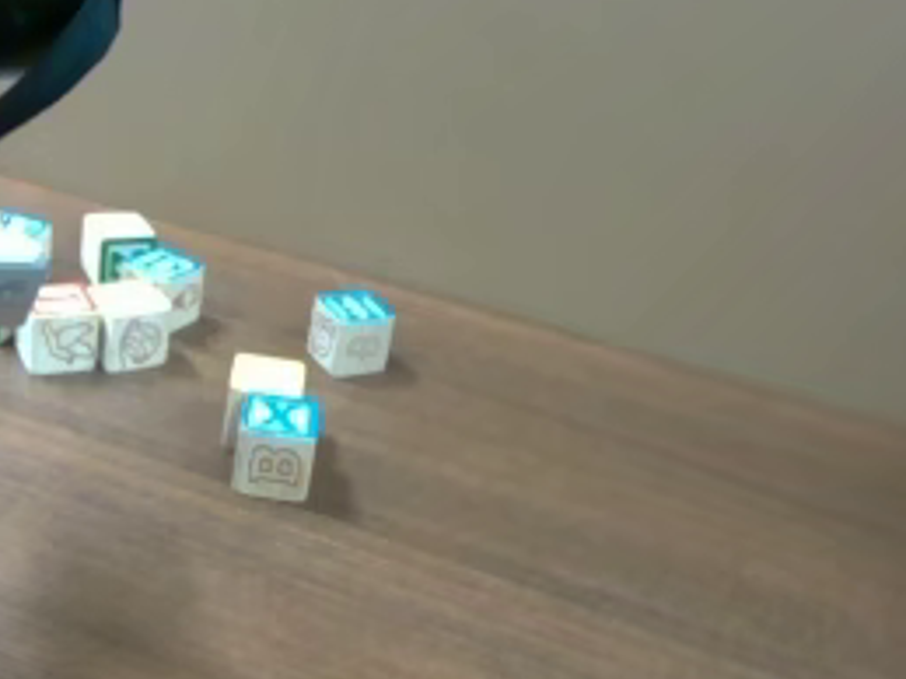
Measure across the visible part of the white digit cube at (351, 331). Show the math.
Physical span ≈ 4.2 cm
Edge pixels: (351, 288), (351, 376)
Span in the image = 376 - 288 = 88 px
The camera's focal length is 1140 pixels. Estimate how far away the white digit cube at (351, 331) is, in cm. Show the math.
Distance from the camera = focal length * physical span / span in the image = 1140 * 4.2 / 88 = 54.4 cm
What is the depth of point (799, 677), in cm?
40.2
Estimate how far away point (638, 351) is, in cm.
63.3
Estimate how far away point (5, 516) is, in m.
0.406
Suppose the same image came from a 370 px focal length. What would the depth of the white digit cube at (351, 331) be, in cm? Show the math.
Distance from the camera = focal length * physical span / span in the image = 370 * 4.2 / 88 = 17.7 cm
